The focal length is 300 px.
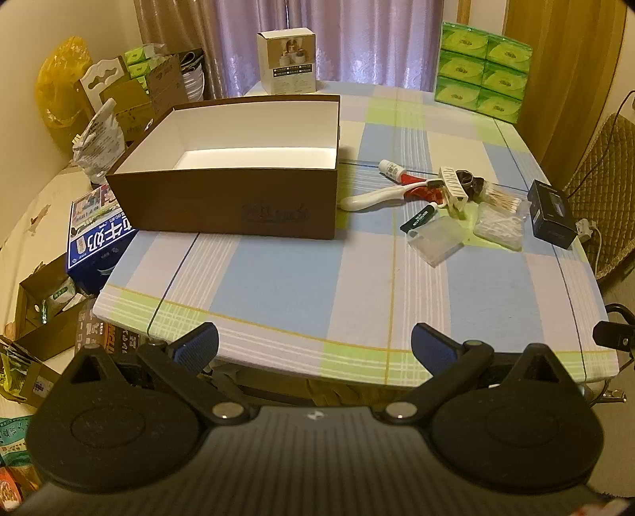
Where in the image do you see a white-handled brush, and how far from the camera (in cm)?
(377, 196), 44.3 cm

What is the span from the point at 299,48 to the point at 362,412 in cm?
78.2

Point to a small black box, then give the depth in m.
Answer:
(551, 214), 0.384 m

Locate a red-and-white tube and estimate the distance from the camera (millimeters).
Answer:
(393, 170), 485 millimeters

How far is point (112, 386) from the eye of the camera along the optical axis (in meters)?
0.058

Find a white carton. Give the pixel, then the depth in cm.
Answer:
(285,59), 62.4 cm

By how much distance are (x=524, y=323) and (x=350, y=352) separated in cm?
24.3

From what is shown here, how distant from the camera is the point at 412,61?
130.0cm

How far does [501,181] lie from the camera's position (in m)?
0.506

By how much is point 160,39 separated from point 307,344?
73.30 inches

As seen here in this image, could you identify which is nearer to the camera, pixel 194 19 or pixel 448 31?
pixel 448 31

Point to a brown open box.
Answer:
(229, 206)

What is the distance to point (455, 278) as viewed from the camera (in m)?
0.367

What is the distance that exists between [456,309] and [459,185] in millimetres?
207

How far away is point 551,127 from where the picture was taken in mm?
710

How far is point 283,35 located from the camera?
57.4 centimetres

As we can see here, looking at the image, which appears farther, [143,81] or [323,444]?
[143,81]

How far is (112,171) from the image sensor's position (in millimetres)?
356

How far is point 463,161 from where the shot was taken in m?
0.538

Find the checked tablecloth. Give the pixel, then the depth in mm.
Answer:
[277, 285], 363 mm

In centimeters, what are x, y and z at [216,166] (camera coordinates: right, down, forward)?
(-19.1, -16.9, 52.8)

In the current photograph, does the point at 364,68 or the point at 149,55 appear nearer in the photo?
the point at 149,55

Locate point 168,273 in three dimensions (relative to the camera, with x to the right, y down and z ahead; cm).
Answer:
(-20.3, 2.5, 37.4)
